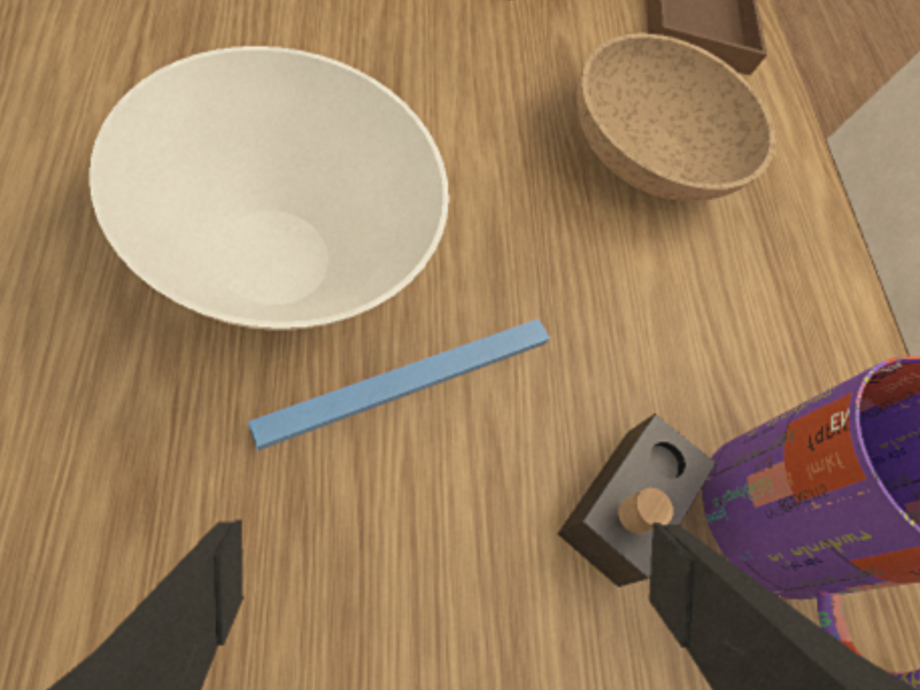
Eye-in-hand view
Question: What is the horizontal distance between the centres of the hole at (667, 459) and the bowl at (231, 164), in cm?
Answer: 21

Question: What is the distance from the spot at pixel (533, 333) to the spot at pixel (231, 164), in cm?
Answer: 18

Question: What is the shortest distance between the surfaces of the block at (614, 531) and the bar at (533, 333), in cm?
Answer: 6

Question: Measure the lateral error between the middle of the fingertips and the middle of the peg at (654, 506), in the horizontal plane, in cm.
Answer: 13

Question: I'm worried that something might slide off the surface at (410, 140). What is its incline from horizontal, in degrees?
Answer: 66

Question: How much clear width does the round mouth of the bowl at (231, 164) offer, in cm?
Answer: 15

